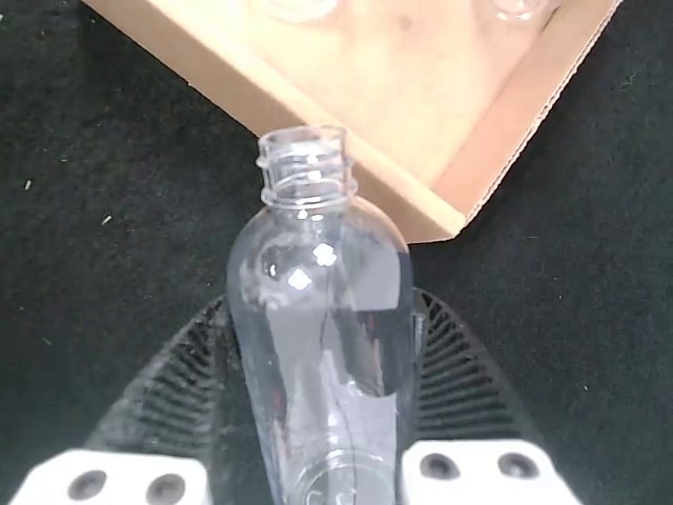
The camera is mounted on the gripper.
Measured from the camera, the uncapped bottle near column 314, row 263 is 10.5 centimeters away.
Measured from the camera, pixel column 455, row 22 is 20.2 centimeters away.
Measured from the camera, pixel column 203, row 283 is 17.5 centimeters away.
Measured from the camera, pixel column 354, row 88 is 19.0 centimeters away.
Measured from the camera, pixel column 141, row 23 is 14.9 centimeters away.
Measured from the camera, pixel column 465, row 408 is 9.2 centimeters away.
